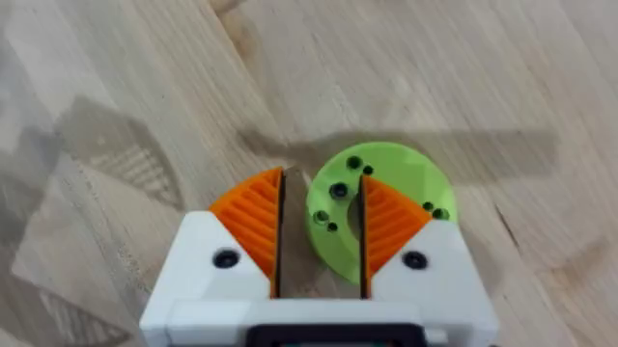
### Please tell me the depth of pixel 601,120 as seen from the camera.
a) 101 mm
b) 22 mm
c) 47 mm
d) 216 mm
d

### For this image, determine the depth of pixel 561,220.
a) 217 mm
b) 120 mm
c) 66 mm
a

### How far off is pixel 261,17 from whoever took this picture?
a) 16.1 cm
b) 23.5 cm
b

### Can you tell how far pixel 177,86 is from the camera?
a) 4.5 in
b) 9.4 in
b

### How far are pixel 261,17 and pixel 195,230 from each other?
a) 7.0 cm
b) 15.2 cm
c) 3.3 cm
b

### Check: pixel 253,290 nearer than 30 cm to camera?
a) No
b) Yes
b

